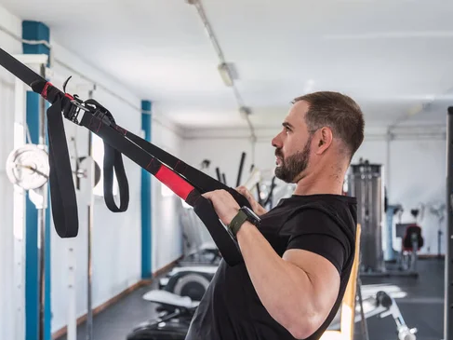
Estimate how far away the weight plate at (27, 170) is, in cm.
310.7
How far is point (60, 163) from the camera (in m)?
1.299
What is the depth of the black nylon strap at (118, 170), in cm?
145.7
